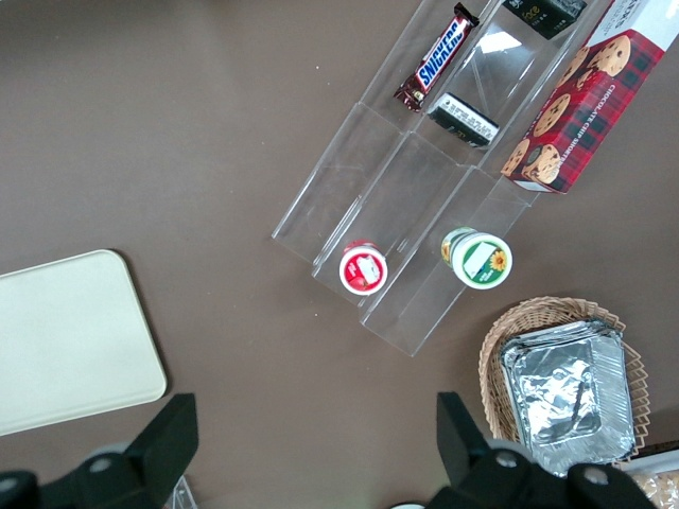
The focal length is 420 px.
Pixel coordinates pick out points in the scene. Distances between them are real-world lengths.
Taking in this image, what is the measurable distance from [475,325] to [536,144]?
0.898 ft

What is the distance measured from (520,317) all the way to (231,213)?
43.8 cm

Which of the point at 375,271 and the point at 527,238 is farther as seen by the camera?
the point at 527,238

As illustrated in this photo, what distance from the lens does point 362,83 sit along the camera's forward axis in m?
0.57

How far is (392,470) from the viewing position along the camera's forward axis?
66.6 centimetres

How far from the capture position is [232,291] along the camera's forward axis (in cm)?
62.2

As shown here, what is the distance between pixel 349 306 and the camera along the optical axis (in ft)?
2.05

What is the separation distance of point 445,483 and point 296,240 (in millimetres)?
478

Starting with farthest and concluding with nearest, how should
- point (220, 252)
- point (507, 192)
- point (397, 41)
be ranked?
point (220, 252) > point (397, 41) > point (507, 192)

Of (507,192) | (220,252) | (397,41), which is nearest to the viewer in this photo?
(507,192)

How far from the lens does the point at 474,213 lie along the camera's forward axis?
474 millimetres

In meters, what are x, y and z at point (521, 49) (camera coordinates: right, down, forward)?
(0.224, -0.258, 0.541)

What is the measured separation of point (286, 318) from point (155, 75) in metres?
0.38

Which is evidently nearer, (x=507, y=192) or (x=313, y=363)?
(x=507, y=192)

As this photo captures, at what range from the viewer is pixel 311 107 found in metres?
0.57

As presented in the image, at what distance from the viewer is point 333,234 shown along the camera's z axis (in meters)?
0.60

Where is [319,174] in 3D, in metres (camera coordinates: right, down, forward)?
(-0.037, -0.108, 0.589)

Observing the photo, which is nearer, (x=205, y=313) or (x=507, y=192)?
(x=507, y=192)

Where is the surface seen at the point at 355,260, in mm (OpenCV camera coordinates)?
(10, 9, 424)

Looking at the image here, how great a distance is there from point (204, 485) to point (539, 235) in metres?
0.65

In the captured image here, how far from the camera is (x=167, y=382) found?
0.65 meters

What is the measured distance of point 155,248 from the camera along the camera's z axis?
0.61m

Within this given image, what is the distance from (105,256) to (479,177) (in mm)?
525
